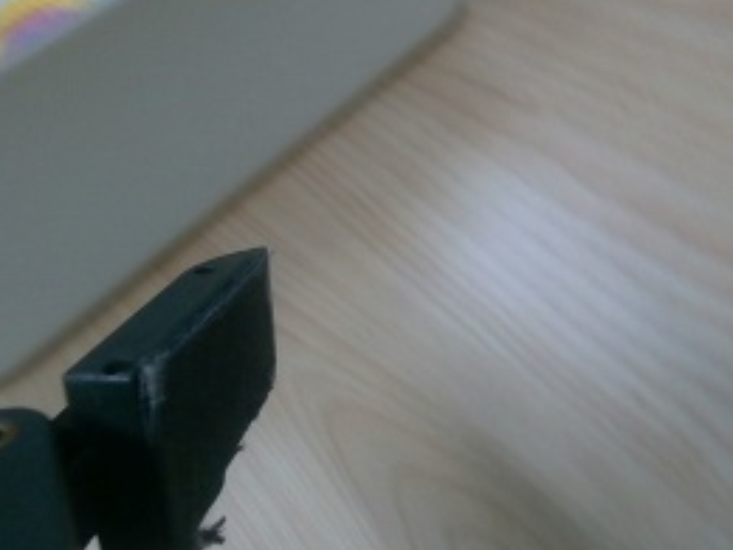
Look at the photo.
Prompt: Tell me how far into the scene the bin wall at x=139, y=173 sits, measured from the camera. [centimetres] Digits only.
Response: 20.4

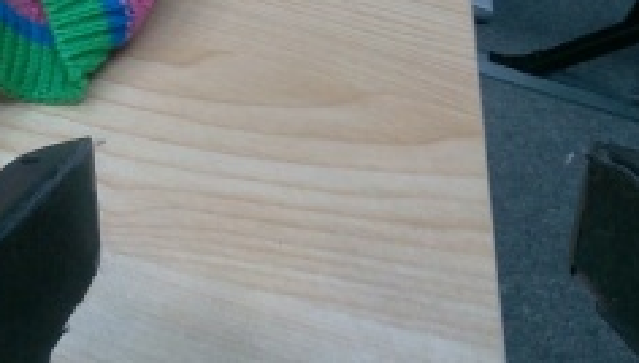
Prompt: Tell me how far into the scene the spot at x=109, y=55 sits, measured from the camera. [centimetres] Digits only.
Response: 18.4

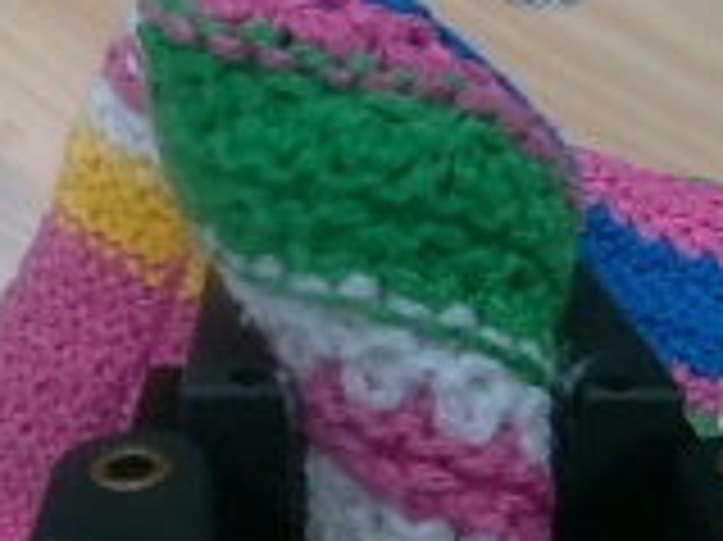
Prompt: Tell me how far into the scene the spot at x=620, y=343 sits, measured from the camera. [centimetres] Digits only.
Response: 8.1

